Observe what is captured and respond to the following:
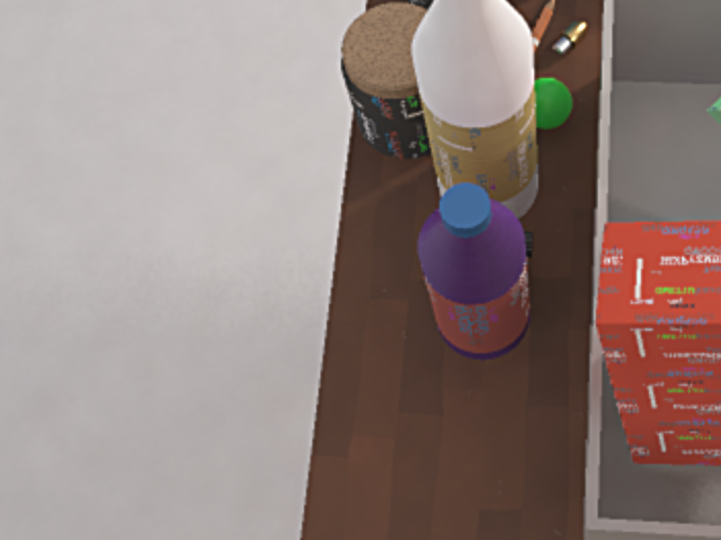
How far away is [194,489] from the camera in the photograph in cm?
173.2

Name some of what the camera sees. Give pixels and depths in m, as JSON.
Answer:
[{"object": "jar", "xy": [387, 79], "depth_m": 0.796}, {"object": "ball", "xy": [551, 103], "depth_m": 0.841}]

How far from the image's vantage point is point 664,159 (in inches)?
33.25

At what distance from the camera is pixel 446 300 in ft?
2.360

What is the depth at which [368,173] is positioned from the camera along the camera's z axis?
884 millimetres

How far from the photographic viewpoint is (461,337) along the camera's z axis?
77.5 cm
